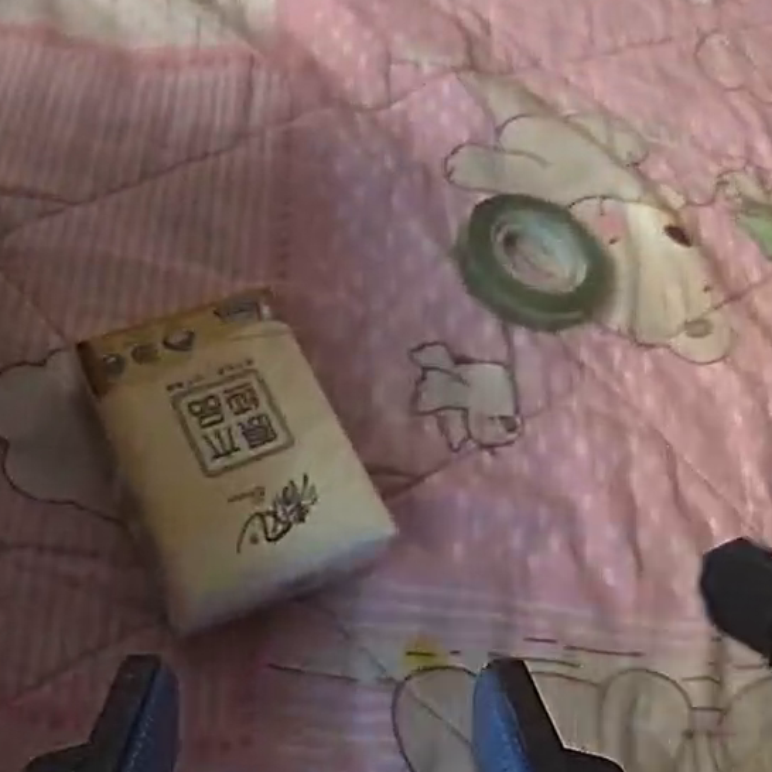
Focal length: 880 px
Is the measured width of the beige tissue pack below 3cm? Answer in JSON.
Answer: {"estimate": false}
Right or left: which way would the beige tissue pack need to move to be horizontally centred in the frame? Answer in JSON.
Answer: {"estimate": "right"}
